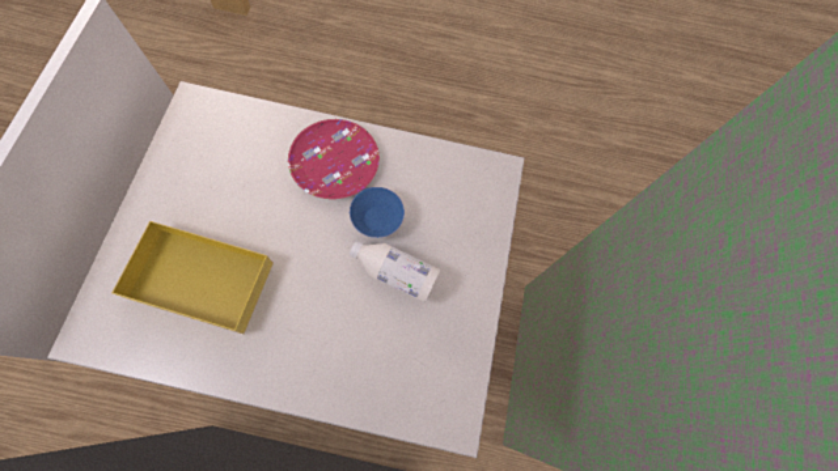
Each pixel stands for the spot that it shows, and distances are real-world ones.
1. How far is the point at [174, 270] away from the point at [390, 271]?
37.6cm
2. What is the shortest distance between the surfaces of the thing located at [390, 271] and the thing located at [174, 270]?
13.5cm
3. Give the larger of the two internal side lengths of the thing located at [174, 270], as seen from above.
20.5cm
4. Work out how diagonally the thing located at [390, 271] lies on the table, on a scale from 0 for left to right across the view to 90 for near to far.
26 deg
